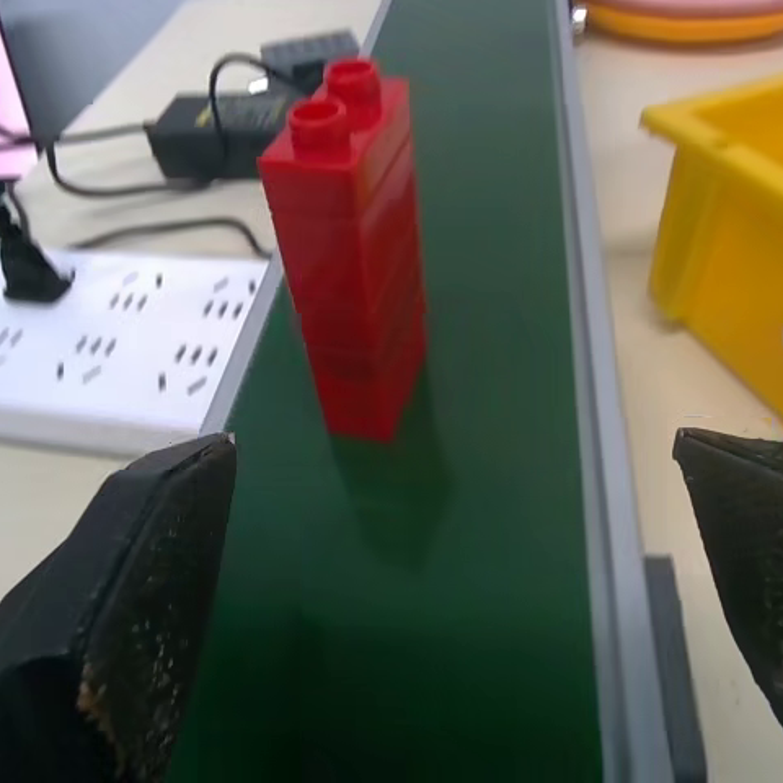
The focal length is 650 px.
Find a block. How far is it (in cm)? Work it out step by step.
Position in the image: (349, 271)
Opposite edges: (329, 65), (358, 436)
Span in the image = √((358 − 329)² + (436 − 65)²) = 372 px
Physical span ≈ 7.5 cm
Distance = focal length × physical span / span in the image = 650 × 7.5 / 372 = 13.1 cm
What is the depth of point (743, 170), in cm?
20.0
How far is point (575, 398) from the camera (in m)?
0.15
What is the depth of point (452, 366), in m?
0.16
